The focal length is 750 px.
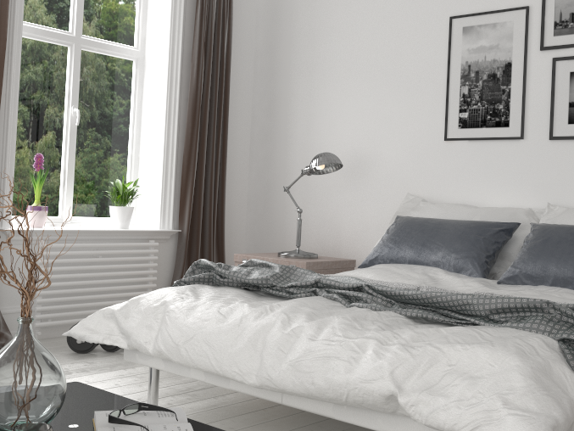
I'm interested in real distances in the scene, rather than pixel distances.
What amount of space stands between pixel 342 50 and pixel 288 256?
5.24 feet

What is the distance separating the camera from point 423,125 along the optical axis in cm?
494

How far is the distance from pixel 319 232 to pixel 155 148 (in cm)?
134

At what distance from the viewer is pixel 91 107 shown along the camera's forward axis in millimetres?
5370

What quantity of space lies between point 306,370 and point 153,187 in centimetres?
329

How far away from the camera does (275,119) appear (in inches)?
230

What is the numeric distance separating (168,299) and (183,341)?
0.29m

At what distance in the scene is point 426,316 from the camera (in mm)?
2698

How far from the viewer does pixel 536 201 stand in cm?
441

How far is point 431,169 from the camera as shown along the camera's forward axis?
4900 mm

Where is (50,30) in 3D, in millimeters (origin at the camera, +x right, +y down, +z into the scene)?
(-1580, -1241, 5078)

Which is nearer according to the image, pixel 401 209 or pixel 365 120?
pixel 401 209

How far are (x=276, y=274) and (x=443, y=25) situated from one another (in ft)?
7.91

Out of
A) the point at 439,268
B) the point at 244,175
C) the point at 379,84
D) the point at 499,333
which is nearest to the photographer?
the point at 499,333

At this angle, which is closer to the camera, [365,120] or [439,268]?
[439,268]

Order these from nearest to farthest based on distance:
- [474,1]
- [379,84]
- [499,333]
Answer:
[499,333], [474,1], [379,84]

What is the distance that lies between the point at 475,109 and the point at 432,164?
0.46 m

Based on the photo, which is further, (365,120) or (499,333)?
(365,120)

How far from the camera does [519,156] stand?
4.49 m

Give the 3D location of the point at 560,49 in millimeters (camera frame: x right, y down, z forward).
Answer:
(1608, -976, 4319)

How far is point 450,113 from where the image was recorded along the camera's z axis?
15.8 feet

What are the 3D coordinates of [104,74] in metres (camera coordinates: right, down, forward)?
(-1.31, -1.01, 5.44)

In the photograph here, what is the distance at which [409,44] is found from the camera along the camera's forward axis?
16.5ft
